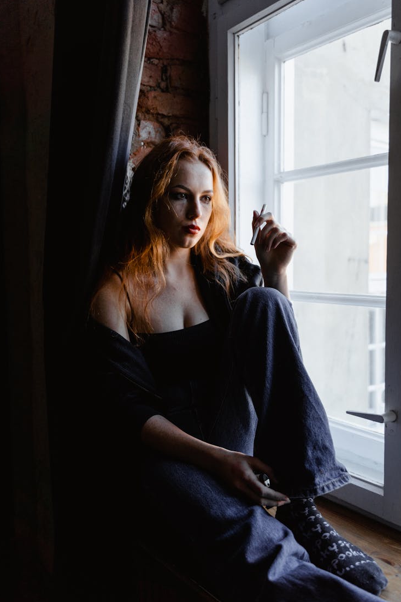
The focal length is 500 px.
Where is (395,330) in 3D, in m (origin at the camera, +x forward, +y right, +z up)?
(1.23, 0.48, -0.07)

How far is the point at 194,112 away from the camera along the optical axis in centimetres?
178

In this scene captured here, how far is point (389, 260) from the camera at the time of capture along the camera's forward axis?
1.23 m

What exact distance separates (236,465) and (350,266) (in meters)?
1.69

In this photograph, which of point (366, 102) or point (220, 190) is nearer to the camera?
point (220, 190)

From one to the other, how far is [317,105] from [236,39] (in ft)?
2.05

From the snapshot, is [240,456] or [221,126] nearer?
[240,456]

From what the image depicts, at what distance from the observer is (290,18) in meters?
1.61

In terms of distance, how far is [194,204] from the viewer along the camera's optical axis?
4.50ft

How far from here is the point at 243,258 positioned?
1.59m

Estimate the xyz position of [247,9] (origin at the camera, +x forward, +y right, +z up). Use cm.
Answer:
(156, 15, 91)

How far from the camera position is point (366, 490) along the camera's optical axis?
1.33 meters

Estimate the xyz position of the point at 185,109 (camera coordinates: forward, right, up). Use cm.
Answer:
(176, -5, 67)

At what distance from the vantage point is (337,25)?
1.48 m

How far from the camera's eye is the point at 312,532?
1.10m

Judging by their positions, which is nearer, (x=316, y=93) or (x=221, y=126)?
(x=221, y=126)

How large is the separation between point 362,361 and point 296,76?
65.7 inches

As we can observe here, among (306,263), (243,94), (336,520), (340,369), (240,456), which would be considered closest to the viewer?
(240,456)

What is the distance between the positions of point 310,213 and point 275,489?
1395 millimetres

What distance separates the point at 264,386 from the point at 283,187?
0.88 m

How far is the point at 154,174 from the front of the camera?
4.57 feet

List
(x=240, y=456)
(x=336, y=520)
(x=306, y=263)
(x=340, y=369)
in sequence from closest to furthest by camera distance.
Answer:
1. (x=240, y=456)
2. (x=336, y=520)
3. (x=306, y=263)
4. (x=340, y=369)

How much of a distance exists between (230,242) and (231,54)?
63 centimetres
